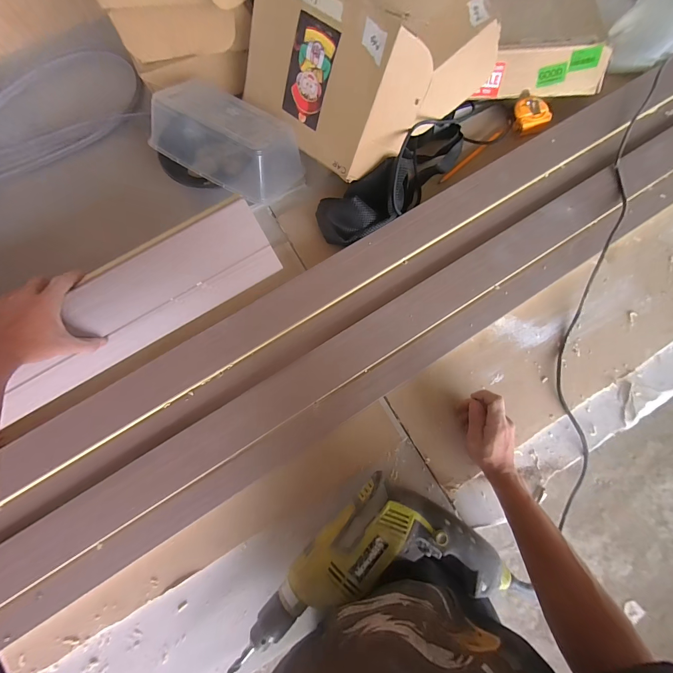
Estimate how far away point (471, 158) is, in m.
0.583
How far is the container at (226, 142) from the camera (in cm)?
53.6
